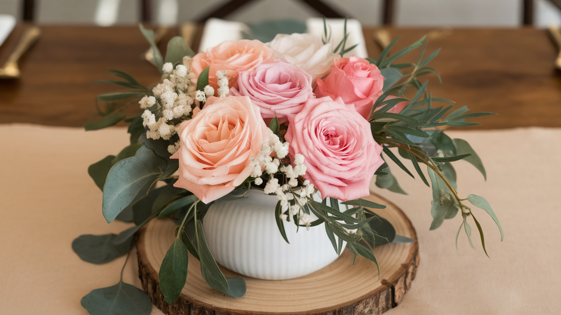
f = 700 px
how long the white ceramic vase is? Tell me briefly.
Looks like 13.8 cm.
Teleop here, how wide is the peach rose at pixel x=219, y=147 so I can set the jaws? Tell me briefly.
Close to 9.7 cm.
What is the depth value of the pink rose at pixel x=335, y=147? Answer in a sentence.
Its depth is about 62.3 cm.
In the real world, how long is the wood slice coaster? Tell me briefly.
around 28.3 cm
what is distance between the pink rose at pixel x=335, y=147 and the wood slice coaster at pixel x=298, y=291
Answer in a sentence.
That's roughly 17.7 cm.
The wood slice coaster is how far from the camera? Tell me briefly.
Estimated at 71.8 cm.
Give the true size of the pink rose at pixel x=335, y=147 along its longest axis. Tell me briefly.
Somewhere around 9.8 cm.
